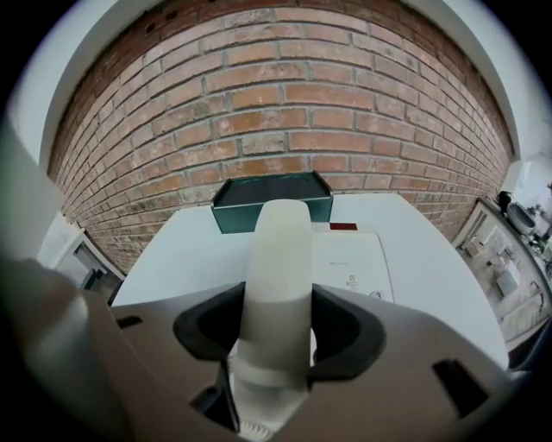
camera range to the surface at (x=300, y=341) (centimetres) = 7
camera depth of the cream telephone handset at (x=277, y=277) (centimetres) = 8
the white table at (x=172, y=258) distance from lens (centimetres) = 24
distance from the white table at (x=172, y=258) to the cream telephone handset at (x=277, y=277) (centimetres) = 29
